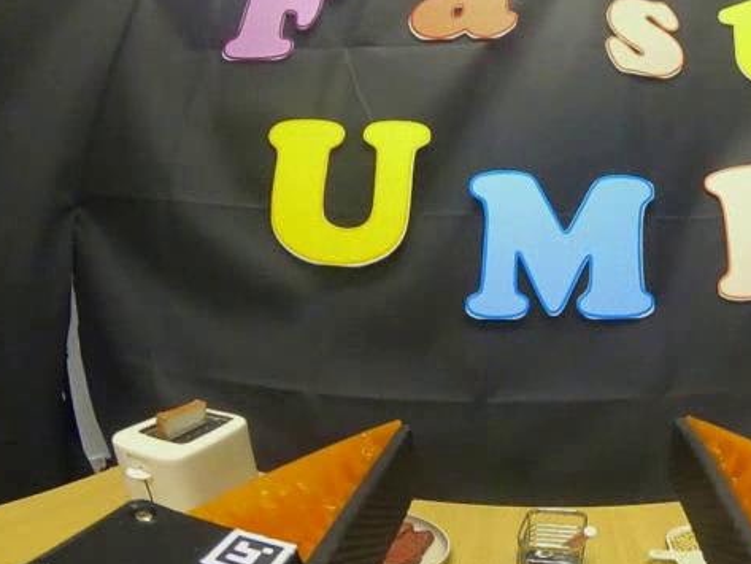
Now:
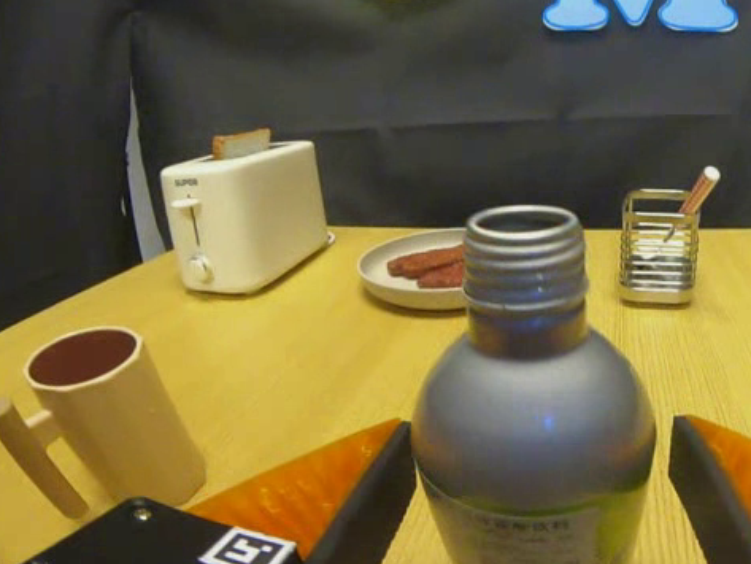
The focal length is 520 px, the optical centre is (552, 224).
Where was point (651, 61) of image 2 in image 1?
[567, 349]
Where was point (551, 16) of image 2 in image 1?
[474, 305]
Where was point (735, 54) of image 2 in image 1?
[650, 340]
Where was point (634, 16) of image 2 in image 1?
[553, 306]
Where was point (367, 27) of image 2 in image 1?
[299, 291]
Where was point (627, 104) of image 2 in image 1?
[542, 391]
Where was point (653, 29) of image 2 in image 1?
[571, 318]
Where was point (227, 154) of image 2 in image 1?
[172, 432]
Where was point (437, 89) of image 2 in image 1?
[363, 364]
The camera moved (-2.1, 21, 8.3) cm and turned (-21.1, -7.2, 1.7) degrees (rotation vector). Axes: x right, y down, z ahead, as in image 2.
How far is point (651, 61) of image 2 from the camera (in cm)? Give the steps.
Same point in image 1: (567, 349)
Lens distortion: too large to triangulate
Estimated depth ~ 75.2 cm
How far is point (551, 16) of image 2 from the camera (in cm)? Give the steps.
Same point in image 1: (474, 305)
Lens distortion: too large to triangulate
Estimated depth ~ 75.1 cm
